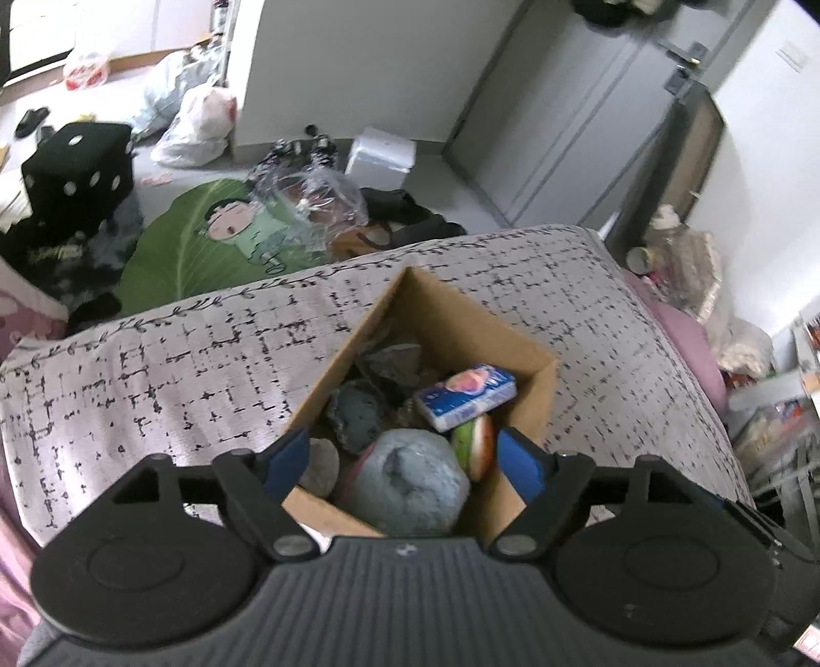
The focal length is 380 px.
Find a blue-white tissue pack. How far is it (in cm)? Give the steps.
Location: (464, 395)
Edge pixels: (423, 416), (512, 375)
Apparent size = √((512 - 423)² + (416 - 375)²) = 98 px
Physical size ≈ 7.7 cm
Depth = focal length × physical size / apparent size = 380 × 7.7 / 98 = 29.9 cm
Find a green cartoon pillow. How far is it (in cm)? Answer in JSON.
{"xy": [216, 241], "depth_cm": 88.1}
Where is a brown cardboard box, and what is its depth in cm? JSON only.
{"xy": [533, 380], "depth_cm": 31.4}
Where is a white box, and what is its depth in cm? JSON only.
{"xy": [382, 154], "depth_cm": 112.5}
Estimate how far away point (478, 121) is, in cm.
133.0
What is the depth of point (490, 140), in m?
1.319
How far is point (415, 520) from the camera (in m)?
0.216
